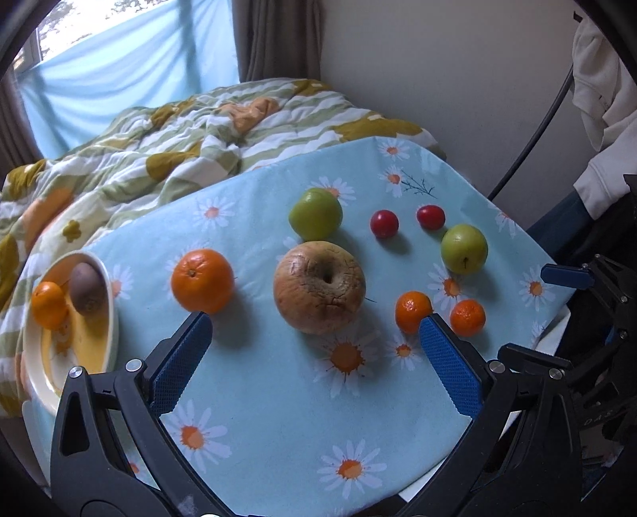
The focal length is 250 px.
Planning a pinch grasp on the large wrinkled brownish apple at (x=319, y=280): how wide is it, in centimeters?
6.6
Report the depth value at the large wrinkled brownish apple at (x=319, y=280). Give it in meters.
0.167
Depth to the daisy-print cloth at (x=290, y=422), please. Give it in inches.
6.1
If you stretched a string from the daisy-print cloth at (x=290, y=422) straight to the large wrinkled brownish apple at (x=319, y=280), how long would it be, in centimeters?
11.9
